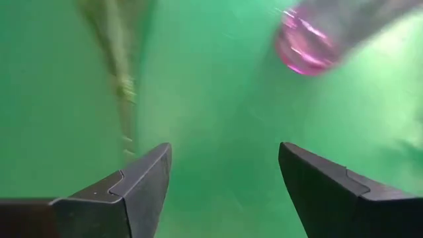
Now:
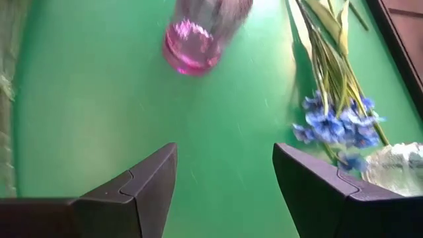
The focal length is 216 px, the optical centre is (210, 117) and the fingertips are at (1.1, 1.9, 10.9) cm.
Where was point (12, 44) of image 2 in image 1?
[135, 44]
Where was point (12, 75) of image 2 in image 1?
[134, 75]
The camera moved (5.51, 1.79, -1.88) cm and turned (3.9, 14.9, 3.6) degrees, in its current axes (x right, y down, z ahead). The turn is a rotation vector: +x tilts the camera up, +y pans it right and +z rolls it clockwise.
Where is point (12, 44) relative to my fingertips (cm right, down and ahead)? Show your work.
Same point in image 1: (135, 44)
Lens distortion: small
Corrected for the turn = (135, 44) rotated by (-3.9, -14.9, -3.6) degrees = (62, 58)
Disparity in x = 62 − 12 = 50 px
Pixels from centre = 62 − 210 = -148 px
Depth = (focal length × move right − pixels from centre × move ahead) / disparity = (216 × 5.51 − (-148) × (-1.88)) / 50 = (1190.16 − 278.24) / 50 = 911.92 / 50 = 18.2 cm
Right of the camera ≈ -16.9 cm
Down from the camera ≈ -6.2 cm
Offset = (right, down, depth) − fingertips = (-16.9, -6.2, 18.2) − (1.1, 1.9, 10.9) = (-18.0, -8.1, 7.3) cm
Between the fingers? no
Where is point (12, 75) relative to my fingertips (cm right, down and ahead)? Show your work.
Same point in image 1: (134, 75)
Lens distortion: small
Corrected for the turn = (134, 75) rotated by (-3.9, -14.9, -3.6) degrees = (62, 93)
Disparity in x = 62 − 12 = 50 px
Pixels from centre = 62 − 210 = -148 px
Depth = (focal length × move right − pixels from centre × move ahead) / disparity = (216 × 5.51 − (-148) × (-1.88)) / 50 = (1190.16 − 278.24) / 50 = 911.92 / 50 = 18.2 cm
Right of the camera ≈ -16.9 cm
Down from the camera ≈ -3.6 cm
Offset = (right, down, depth) − fingertips = (-16.9, -3.6, 18.2) − (1.1, 1.9, 10.9) = (-18.0, -5.5, 7.3) cm
Between the fingers? no
